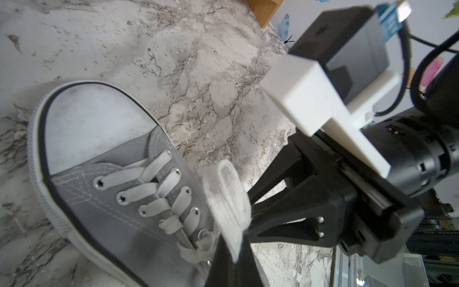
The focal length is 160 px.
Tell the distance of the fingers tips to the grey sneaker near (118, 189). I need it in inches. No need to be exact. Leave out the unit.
3

